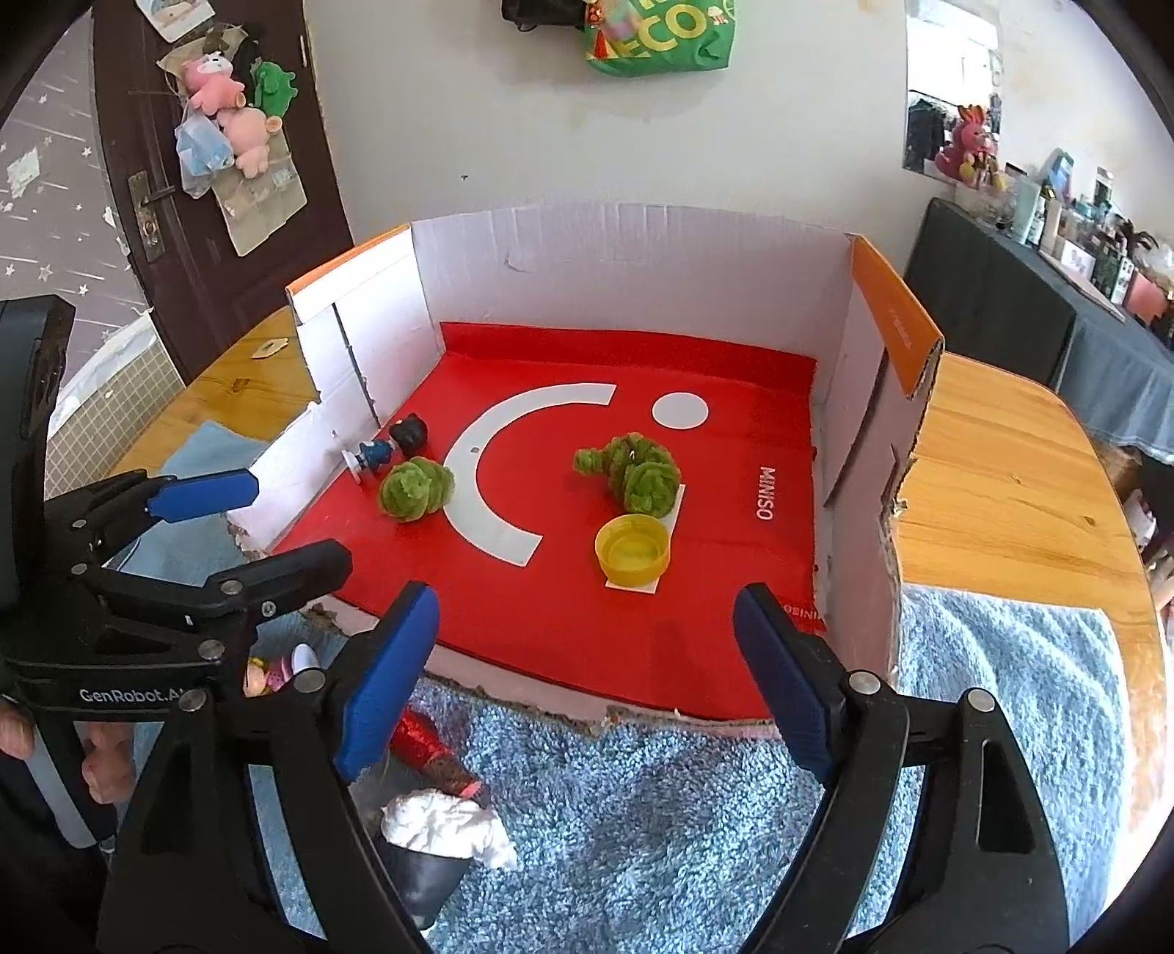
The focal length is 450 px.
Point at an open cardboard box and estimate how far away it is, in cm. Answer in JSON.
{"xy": [632, 257], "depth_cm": 24.0}
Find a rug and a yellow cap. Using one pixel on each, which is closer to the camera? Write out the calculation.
Rug: pixel (661, 808), depth ≈ 11.8 cm
Yellow cap: pixel (633, 551), depth ≈ 18.3 cm
Depths: 11.8 < 18.3
Closer to the camera: rug
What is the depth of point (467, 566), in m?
0.191
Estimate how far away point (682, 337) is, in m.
0.261
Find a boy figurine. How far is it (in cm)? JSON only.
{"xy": [389, 448], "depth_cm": 24.1}
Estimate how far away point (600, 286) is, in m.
0.258
